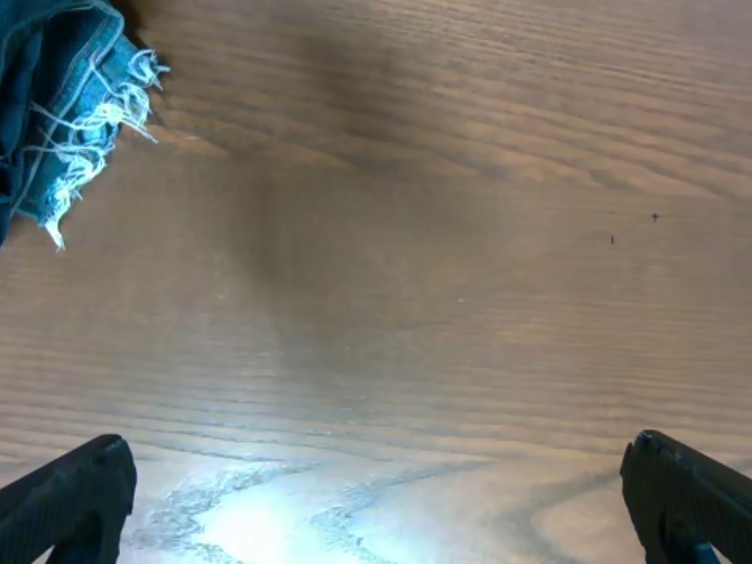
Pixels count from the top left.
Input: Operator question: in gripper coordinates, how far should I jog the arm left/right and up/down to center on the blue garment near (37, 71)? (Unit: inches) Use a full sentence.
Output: The alignment correction needed for the blue garment near (37, 71) in the gripper's own frame is 6.5 in to the left and 2.1 in up.
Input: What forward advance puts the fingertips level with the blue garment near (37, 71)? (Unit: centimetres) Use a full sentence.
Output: In the gripper's forward direction, the gap from the tips to the blue garment near (37, 71) measures 19.5 cm.
